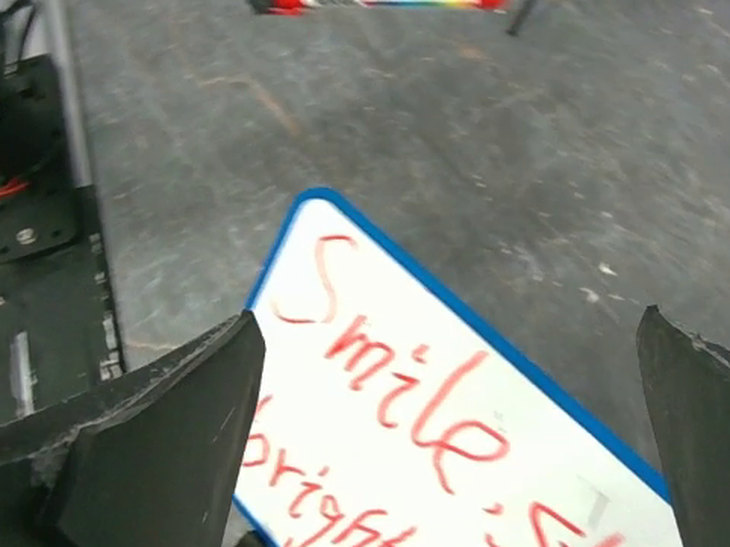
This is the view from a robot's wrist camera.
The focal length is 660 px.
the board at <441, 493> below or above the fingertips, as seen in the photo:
below
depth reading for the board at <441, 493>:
324 millimetres
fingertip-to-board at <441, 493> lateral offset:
left by 7 millimetres
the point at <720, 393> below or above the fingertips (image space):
below
